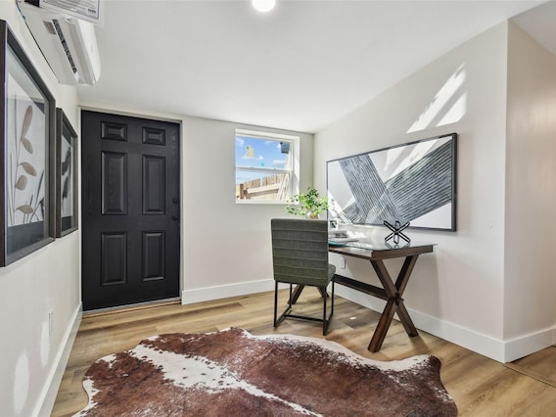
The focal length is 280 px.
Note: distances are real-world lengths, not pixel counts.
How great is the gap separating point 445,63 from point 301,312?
101 inches

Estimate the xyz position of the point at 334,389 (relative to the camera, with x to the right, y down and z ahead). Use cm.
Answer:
(33, 105, 162)

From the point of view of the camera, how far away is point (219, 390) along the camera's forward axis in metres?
1.64

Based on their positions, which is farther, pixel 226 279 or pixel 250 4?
pixel 226 279

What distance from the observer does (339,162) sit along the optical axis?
3343mm

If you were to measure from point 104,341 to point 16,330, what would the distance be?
1.39 meters

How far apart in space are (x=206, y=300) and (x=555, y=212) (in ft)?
11.0

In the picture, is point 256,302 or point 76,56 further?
point 256,302

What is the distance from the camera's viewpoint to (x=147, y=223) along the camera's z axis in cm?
311

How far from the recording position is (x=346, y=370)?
1795mm

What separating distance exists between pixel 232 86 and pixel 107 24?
1.02 meters

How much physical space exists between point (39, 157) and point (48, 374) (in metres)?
1.19

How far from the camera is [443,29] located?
6.25ft

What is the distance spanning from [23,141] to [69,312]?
1.67 meters

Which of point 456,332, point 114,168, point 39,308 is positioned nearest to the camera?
point 39,308

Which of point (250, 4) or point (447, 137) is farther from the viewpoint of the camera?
point (447, 137)

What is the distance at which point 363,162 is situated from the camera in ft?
9.75

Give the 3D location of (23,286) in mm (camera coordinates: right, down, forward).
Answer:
(-1047, 321, 1203)

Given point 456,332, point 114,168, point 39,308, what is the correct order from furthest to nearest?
point 114,168 → point 456,332 → point 39,308

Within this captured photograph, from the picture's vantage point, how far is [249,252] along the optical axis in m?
3.49

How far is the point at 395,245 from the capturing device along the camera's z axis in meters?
2.26

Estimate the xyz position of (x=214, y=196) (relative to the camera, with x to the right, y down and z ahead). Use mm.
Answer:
(-727, -142, 3297)

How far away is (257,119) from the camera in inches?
132
